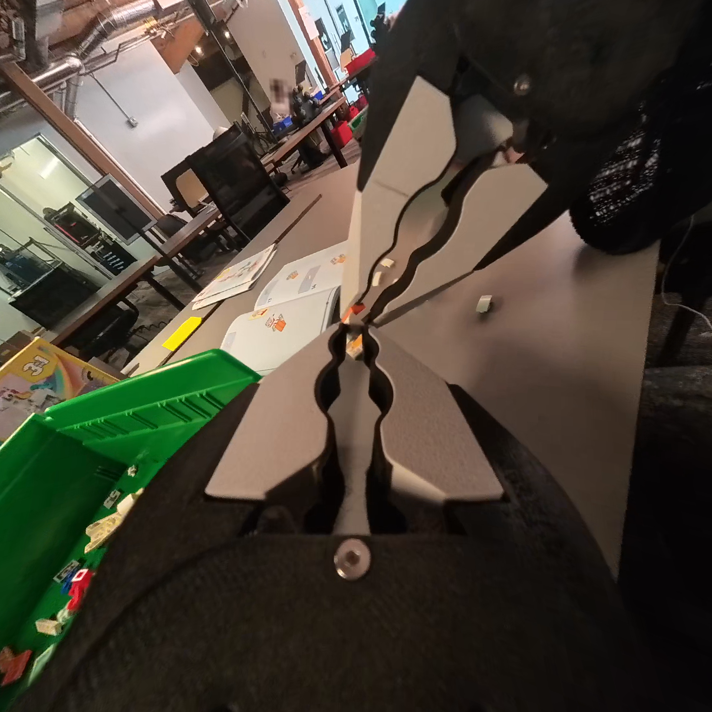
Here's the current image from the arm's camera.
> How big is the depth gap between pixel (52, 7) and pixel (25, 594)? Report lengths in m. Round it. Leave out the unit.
2.6
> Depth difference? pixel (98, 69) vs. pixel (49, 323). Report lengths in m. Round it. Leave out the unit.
2.1
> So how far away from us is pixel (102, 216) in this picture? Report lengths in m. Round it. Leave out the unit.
1.7
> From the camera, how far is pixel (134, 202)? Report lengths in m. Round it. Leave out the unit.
1.8
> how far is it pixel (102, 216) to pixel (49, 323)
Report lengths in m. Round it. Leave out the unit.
1.4
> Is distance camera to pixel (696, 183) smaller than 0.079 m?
no
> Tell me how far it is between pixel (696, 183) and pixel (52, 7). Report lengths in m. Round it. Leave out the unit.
5.3
